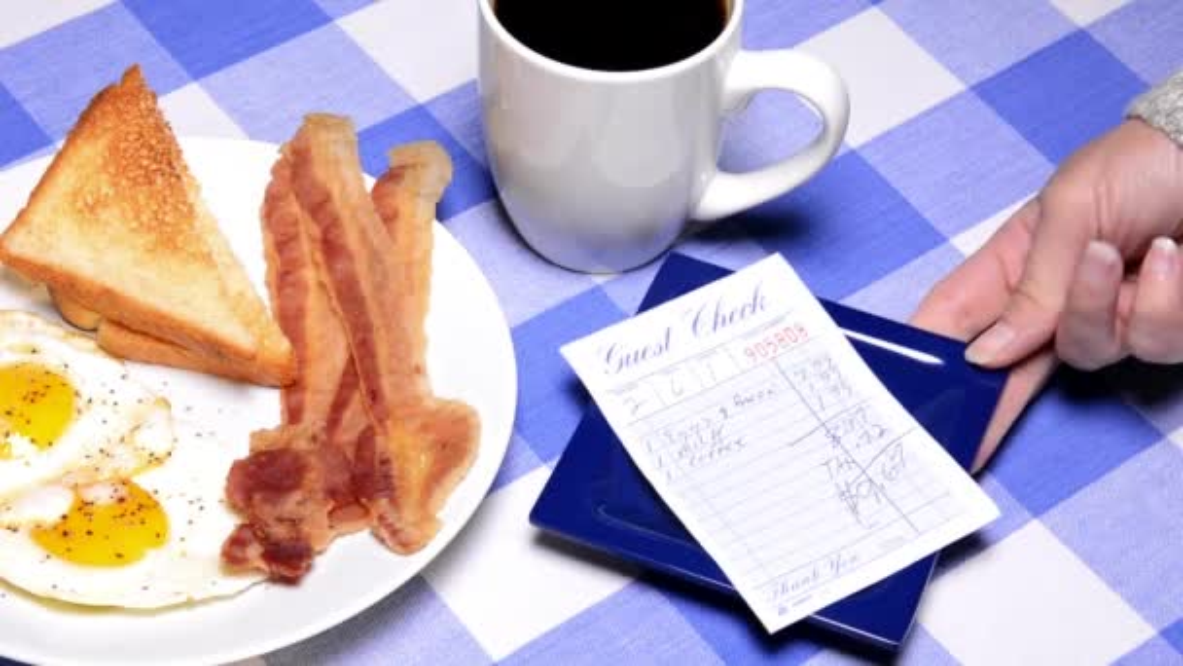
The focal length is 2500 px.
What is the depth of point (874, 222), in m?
1.012
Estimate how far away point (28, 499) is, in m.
0.863
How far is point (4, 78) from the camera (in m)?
1.028
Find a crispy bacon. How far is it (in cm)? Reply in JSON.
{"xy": [349, 361], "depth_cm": 90.2}
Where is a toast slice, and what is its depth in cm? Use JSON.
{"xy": [158, 347], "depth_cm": 90.8}
